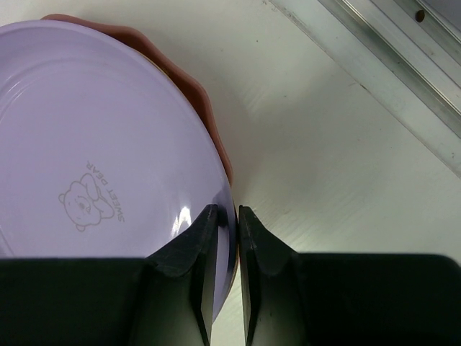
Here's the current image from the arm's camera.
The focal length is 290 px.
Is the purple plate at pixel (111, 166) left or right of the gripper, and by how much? 6.7 centimeters left
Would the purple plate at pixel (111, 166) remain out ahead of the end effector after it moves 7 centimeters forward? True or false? false
